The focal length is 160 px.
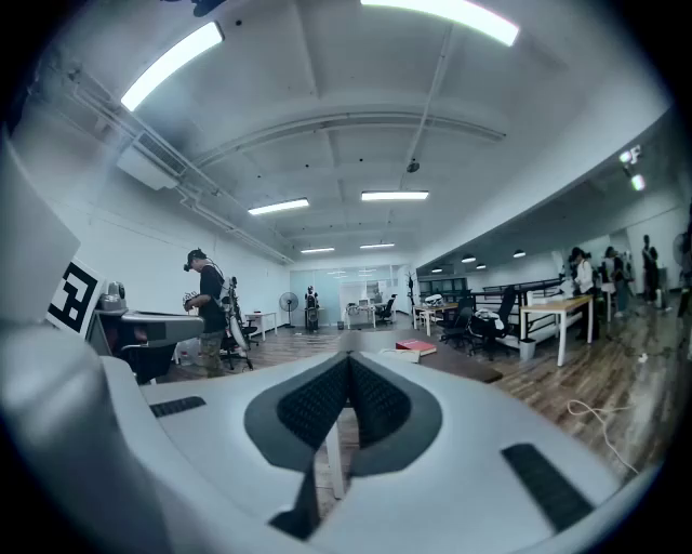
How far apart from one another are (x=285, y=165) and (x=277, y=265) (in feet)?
12.918

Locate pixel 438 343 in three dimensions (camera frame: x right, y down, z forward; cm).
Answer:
(65.8, 51.2, 104.5)

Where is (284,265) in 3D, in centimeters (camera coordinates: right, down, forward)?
(-255.7, -30.9, 634.0)

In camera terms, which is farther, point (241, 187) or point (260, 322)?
point (260, 322)

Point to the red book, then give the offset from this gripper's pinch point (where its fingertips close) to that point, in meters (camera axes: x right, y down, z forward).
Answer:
[416, 347], offset (0.442, 0.420, 0.829)

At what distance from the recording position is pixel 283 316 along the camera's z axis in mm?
5919

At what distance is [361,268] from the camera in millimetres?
5912

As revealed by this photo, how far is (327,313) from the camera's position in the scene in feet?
19.444

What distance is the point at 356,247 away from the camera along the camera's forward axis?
5951 mm

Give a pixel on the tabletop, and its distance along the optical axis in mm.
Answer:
(454, 365), 678 mm

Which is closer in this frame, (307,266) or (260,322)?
(260,322)

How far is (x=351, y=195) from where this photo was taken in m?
3.823

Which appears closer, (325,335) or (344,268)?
(325,335)

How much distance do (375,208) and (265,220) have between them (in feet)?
11.071

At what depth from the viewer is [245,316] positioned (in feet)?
12.982

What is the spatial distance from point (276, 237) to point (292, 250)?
916 millimetres

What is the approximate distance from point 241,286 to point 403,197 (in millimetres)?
4385

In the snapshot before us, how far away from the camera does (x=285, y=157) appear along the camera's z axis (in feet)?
8.057

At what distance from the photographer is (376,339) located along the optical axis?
135.3cm
